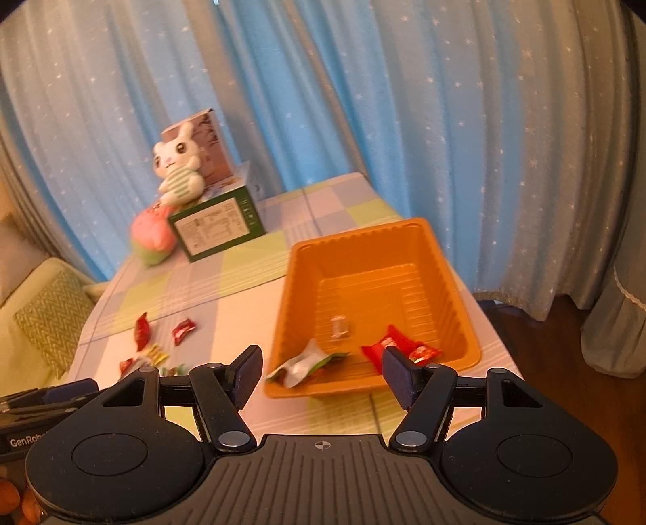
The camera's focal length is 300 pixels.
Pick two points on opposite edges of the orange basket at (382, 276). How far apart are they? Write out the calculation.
Actual span ≈ 21.5 cm
Edges: (275, 329), (457, 289)
Span in the image = √((457 − 275)² + (329 − 289)²) = 186 px
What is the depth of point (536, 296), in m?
1.047
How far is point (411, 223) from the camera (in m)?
0.445
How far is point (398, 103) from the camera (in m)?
0.754
